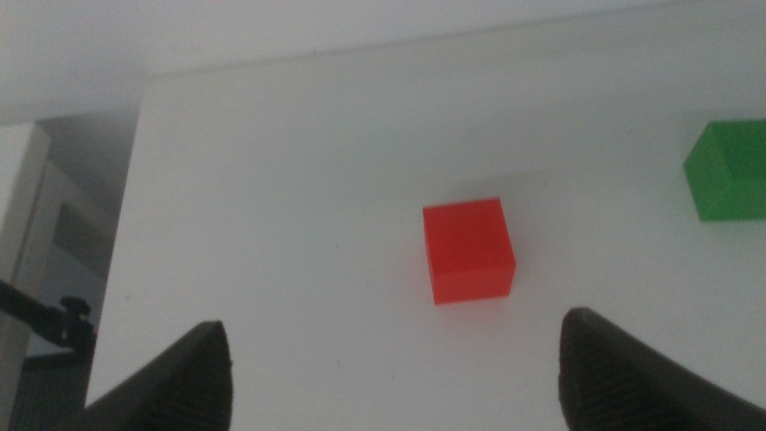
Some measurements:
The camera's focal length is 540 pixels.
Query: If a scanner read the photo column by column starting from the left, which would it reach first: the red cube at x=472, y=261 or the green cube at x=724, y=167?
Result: the red cube
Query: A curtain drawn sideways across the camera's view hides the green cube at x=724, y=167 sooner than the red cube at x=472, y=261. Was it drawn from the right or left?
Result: right
